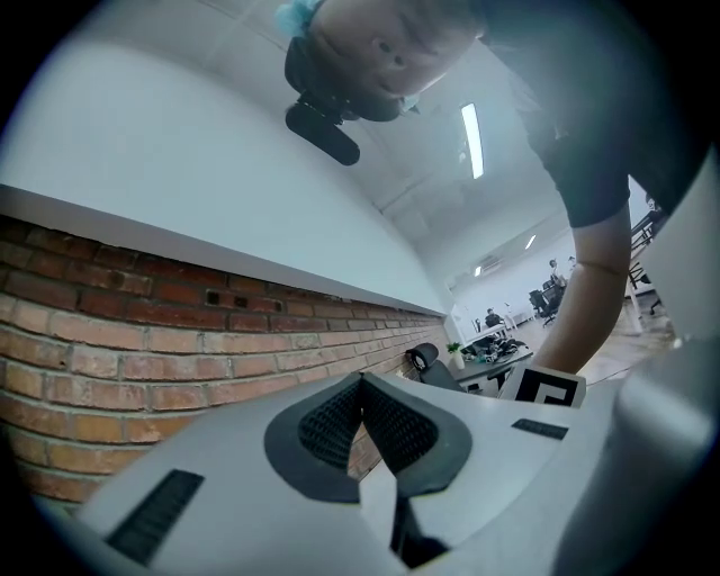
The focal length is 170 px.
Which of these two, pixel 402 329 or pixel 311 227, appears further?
pixel 402 329

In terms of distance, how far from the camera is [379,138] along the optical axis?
1.508 m

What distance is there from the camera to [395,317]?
1193 mm

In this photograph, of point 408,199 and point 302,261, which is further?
point 408,199

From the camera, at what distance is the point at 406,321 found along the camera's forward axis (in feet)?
4.442

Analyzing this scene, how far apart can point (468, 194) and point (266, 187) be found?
318.1 cm

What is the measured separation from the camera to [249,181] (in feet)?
1.443

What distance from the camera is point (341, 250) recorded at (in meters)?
0.736

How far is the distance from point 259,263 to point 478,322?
18.267ft

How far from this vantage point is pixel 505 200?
8.215ft

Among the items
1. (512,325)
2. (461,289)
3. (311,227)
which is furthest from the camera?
(461,289)

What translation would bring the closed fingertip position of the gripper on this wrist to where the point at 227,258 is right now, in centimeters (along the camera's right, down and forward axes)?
(-31.0, -12.4, 22.2)

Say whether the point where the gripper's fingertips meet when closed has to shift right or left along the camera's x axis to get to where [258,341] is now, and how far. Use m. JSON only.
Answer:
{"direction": "left", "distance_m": 0.277}

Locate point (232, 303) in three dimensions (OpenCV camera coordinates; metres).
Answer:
(-0.336, 0.039, 0.390)

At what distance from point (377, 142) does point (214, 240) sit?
2.043 meters

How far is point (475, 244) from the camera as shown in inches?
111.98

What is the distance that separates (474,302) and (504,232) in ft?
8.998

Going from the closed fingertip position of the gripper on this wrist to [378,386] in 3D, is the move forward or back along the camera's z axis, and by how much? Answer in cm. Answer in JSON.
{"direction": "back", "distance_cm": 2.2}

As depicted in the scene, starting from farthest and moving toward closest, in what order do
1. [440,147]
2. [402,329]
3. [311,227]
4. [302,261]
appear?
[440,147], [402,329], [311,227], [302,261]

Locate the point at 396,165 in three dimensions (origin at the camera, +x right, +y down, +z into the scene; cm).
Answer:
(47.8, -155.9, 185.4)

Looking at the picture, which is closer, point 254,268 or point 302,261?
point 254,268

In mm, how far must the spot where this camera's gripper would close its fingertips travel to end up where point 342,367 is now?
547

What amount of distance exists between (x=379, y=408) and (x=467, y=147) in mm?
2675

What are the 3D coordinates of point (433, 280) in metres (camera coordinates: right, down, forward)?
(1.488, -0.157, 3.211)

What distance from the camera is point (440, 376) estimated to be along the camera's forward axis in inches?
36.88

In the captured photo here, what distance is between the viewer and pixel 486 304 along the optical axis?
4.518m

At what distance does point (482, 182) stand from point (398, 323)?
9.515 ft
